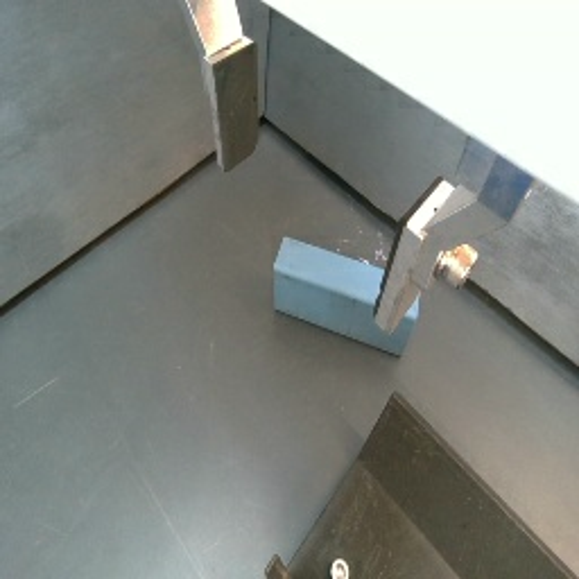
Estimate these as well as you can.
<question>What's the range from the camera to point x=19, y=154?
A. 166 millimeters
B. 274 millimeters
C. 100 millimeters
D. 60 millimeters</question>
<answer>B</answer>
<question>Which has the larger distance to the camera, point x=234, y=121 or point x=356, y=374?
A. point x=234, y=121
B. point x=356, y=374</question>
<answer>B</answer>
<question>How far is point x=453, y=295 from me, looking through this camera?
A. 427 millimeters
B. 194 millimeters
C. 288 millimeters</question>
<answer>C</answer>
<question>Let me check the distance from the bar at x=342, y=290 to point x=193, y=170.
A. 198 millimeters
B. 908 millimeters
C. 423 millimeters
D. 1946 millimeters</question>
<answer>A</answer>
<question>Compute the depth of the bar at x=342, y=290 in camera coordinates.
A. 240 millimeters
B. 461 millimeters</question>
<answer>A</answer>
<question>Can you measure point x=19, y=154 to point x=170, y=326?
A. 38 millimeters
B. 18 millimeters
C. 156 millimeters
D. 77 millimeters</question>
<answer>C</answer>
